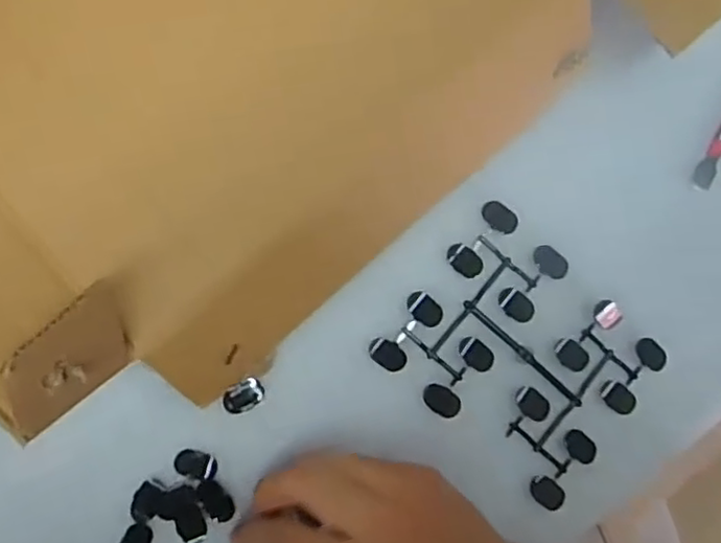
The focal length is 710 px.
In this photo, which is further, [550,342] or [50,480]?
[550,342]

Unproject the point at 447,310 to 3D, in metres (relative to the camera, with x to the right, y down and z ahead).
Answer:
(0.043, 0.019, 0.355)

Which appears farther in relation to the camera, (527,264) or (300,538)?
(527,264)

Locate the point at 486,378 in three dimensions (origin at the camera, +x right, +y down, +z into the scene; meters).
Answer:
(0.062, 0.053, 0.354)

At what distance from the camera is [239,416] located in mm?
341

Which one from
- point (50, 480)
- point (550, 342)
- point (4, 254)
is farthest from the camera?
point (550, 342)

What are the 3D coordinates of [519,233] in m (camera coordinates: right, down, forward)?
(0.081, -0.019, 0.363)

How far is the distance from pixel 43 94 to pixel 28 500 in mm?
183

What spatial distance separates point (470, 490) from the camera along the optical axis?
0.350m

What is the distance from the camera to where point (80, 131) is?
0.319 metres

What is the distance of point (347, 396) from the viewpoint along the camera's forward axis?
0.349 meters

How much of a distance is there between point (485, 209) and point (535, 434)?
0.377 ft

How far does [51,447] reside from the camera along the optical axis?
1.072ft

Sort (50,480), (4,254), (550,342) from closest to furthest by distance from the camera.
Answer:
(4,254), (50,480), (550,342)

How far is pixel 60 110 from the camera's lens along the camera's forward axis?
32.0 cm

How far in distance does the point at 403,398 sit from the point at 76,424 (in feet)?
0.502

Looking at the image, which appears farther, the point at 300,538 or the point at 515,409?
the point at 515,409

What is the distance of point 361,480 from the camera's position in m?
0.302

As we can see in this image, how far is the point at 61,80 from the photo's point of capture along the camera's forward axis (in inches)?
12.76

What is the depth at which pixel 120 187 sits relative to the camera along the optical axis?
1.028 ft

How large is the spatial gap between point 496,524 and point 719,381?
0.356m

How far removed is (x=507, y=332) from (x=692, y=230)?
29.0 centimetres

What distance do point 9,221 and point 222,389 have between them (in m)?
0.117
